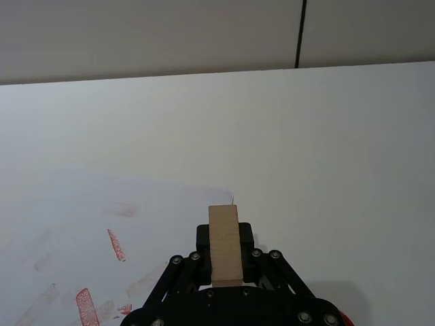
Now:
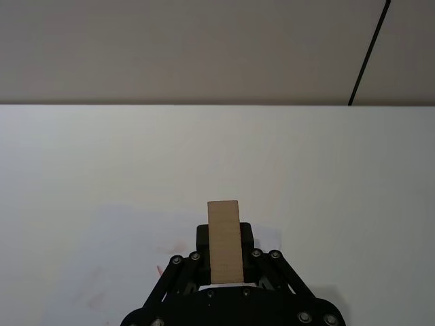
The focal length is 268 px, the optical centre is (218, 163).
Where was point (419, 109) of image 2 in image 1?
[362, 66]
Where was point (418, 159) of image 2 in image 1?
[358, 112]
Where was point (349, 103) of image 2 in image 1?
[296, 65]
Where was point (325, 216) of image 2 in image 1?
[266, 171]
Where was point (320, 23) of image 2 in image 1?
out of view
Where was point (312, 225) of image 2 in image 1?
[253, 181]
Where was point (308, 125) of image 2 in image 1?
[255, 89]
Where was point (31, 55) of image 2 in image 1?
out of view
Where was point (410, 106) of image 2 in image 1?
[354, 65]
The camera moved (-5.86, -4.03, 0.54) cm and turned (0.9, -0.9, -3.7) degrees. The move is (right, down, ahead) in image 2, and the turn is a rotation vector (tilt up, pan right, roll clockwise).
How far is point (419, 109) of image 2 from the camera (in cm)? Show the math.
Match in image 1: (362, 66)
Lens distortion: small
Without the rotation = (362, 66) rotated by (-0.9, 0.9, 3.7) degrees = (373, 80)
Parallax in x = 373 − 419 = -46 px
Pixels from centre = 373 − 218 = 155 px
Depth = (focal length × move right − pixels from centre × move ahead) / parallax = (268 × (-5.86) − 155 × 0.54) / (-46) = (-1570.48 − 83.7) / (-46) = -1654.18 / (-46) = 36.0 cm
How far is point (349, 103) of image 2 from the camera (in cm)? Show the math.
Match in image 1: (296, 65)
Lens distortion: small
Without the rotation = (296, 65) rotated by (-0.9, 0.9, 3.7) degrees = (306, 75)
Parallax in x = 306 − 349 = -43 px
Pixels from centre = 306 − 218 = 88 px
Depth = (focal length × move right − pixels from centre × move ahead) / parallax = (268 × (-5.86) − 88 × 0.54) / (-43) = (-1570.48 − 47.52) / (-43) = -1618 / (-43) = 37.6 cm
